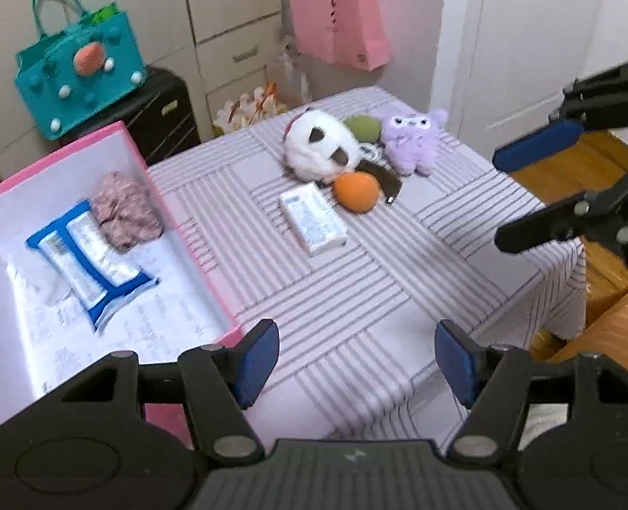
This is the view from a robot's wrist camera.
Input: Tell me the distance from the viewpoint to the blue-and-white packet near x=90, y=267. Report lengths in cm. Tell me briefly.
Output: Estimated at 35.5 centimeters.
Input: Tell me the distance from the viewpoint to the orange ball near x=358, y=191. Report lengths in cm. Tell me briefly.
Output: Estimated at 41.5 centimeters.
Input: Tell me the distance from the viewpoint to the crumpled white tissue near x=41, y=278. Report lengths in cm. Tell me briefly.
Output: Estimated at 35.1 centimeters.
